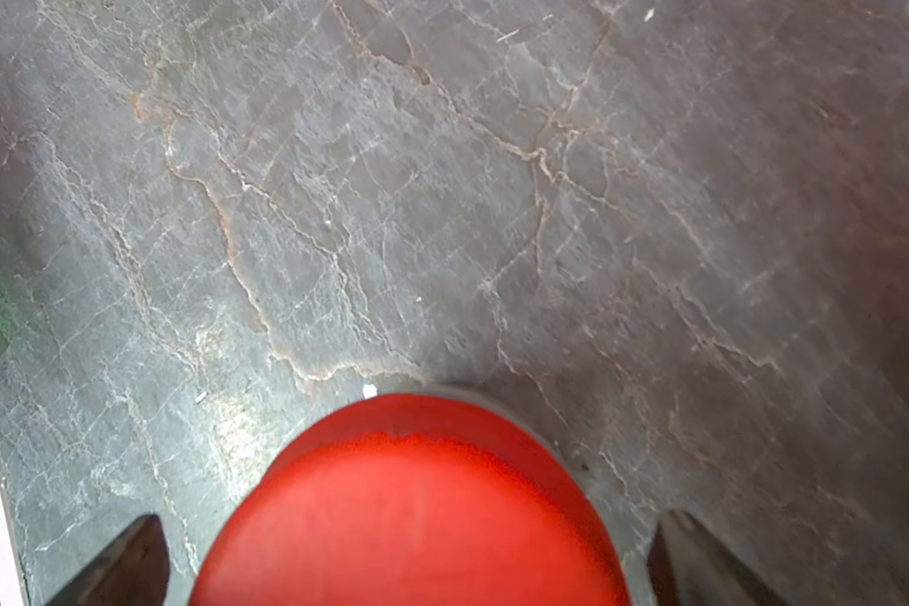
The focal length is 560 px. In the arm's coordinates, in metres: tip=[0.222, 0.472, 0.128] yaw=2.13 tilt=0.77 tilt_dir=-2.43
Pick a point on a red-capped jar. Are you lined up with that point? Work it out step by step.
Red-capped jar: pixel (409, 575)
Going straight down, the gripper lands at: (406, 553)
Offset right in the image: about 0.004 m
Offset up in the image: about 0.001 m
Image right, in the arm's axes = (cos(yaw), sin(yaw)) = (cos(2.13), sin(2.13)) = (-0.531, 0.848)
Image up, in the arm's axes = (-sin(yaw), cos(yaw)) = (-0.848, -0.531)
Move = offset right * image right + offset up * image up = 0.004 * (-0.531, 0.848) + 0.001 * (-0.848, -0.531) = (-0.003, 0.003) m
New position = tip + move = (0.222, 0.472) + (-0.003, 0.003) = (0.219, 0.475) m
Length of the move = sqrt((-0.003)^2 + 0.003^2) = 0.004 m
Lined up (within 0.02 m)? 0.004 < 0.02, so yes
